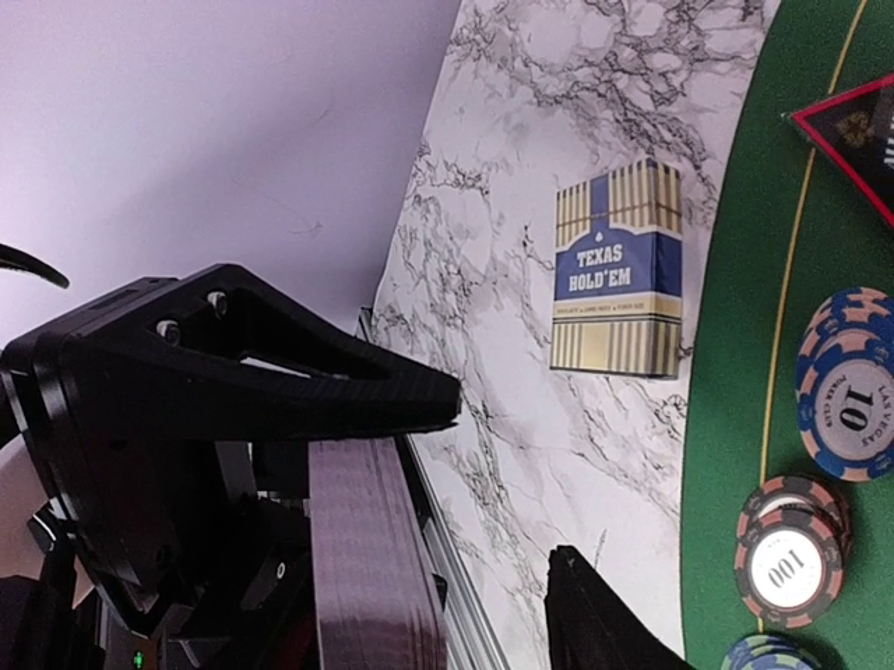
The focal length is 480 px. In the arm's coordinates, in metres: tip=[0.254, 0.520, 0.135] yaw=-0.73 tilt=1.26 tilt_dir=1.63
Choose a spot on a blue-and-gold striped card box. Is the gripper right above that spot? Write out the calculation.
Blue-and-gold striped card box: at (619, 224)
Going straight down, the gripper lands at: (739, 510)
Gap right in the image ≈ -0.028 m
Gap up in the image ≈ 0.120 m
Image right, in the arm's axes = (cos(yaw), sin(yaw)) = (cos(-0.73), sin(-0.73)) = (0.745, -0.667)
Image up, in the arm's axes = (-sin(yaw), cos(yaw)) = (0.667, 0.745)
Move = gap right · image right + gap up · image up = -0.028 · (0.745, -0.667) + 0.120 · (0.667, 0.745) = (0.059, 0.108) m
New position = tip + move = (0.254, 0.520) + (0.059, 0.108) = (0.313, 0.628) m
Distance to move = √(0.059² + 0.108²) = 0.123 m
Lined up (within 0.02 m)? 0.123 ≥ 0.02, so no
